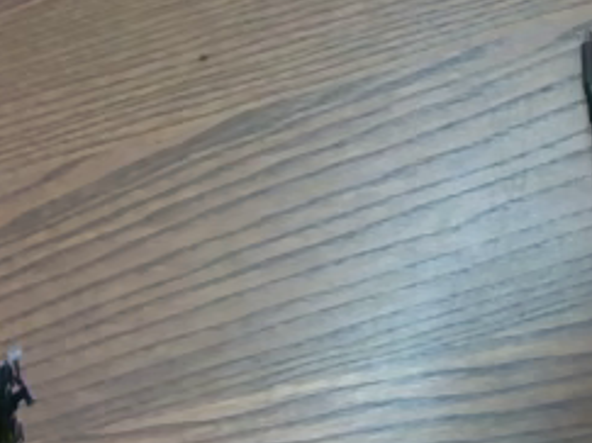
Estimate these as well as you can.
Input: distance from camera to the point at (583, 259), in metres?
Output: 0.311 m
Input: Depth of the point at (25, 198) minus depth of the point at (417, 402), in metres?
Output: 0.062 m
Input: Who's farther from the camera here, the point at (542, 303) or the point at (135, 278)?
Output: The point at (135, 278)
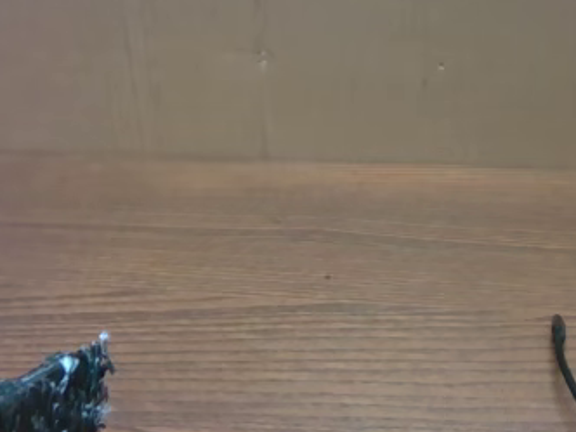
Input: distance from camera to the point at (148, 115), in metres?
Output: 0.678 m
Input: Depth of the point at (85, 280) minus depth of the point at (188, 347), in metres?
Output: 0.081 m
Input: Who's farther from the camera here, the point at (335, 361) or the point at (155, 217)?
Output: The point at (155, 217)
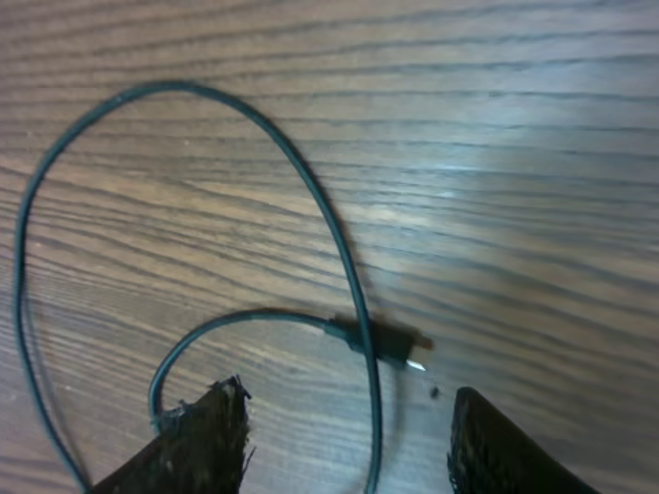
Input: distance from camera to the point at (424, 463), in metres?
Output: 0.176 m
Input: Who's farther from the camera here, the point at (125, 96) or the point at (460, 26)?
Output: The point at (125, 96)
